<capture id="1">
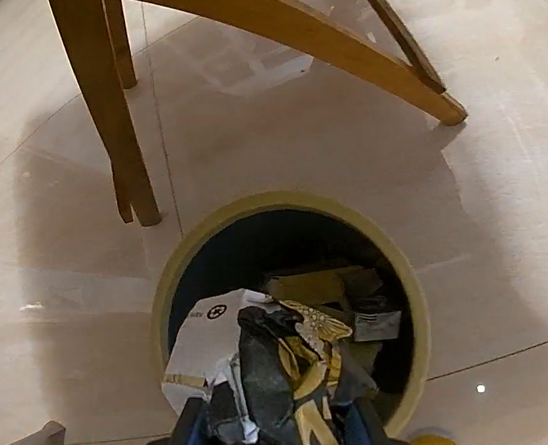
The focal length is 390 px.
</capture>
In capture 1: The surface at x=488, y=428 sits 0.398 m from the camera.
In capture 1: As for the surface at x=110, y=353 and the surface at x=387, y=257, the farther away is the surface at x=110, y=353.
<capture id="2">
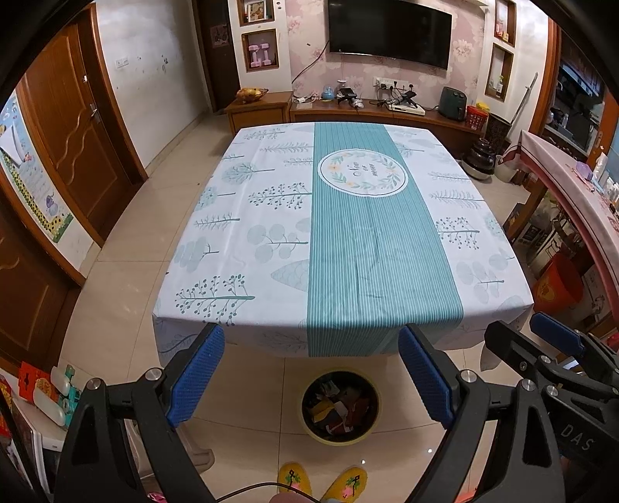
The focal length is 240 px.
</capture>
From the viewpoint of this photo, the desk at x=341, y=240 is 0.367 m away.
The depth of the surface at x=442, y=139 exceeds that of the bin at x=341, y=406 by 1.003 m.
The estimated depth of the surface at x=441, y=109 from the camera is 1.585 m.
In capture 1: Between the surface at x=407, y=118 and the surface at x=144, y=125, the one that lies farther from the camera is the surface at x=144, y=125.
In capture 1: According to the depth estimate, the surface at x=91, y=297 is 0.665 m from the camera.
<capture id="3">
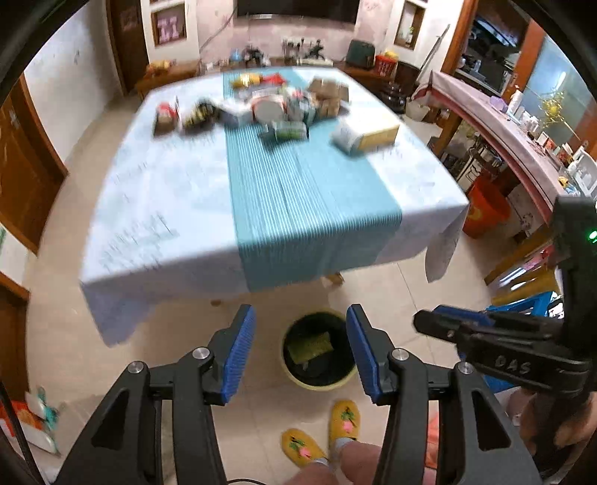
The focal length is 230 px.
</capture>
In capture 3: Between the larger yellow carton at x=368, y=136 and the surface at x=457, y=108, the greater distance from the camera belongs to the surface at x=457, y=108.
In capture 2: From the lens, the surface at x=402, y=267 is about 0.332 m away.
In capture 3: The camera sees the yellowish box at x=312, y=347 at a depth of 0.723 m.
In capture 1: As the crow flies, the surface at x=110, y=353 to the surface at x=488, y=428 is 0.637 m.
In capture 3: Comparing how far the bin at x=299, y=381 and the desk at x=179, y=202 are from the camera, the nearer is the desk.
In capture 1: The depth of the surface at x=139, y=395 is 0.590 m.
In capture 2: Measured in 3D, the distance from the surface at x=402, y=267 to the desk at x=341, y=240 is 0.104 m.
